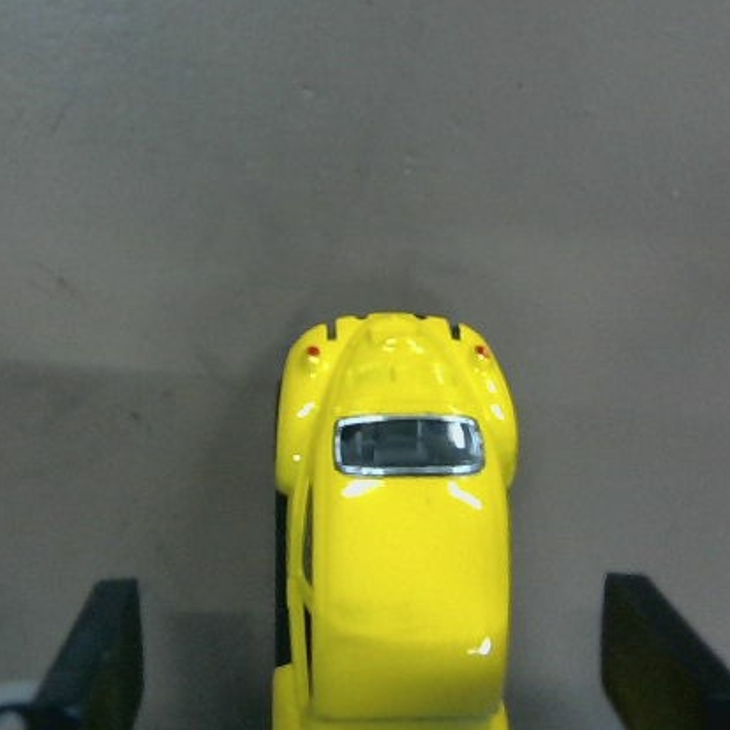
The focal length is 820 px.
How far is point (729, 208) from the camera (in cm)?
17.4
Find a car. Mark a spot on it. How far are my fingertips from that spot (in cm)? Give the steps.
Where the fingertips would meet: pixel (369, 607), depth ≈ 16.0 cm
Car: pixel (395, 413), depth ≈ 14.9 cm
Ahead = object depth - fingertip depth = 14.9 - 16.0 = -1.1 cm
Right of the fingertips ≈ 0.4 cm
Down from the fingertips ≈ -4.0 cm
Distance = √(ahead² + right² + down²) = √((-1.1)² + 0.4² + (-4.0)²) = 4.2 cm
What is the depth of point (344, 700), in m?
0.146
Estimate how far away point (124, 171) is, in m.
0.169
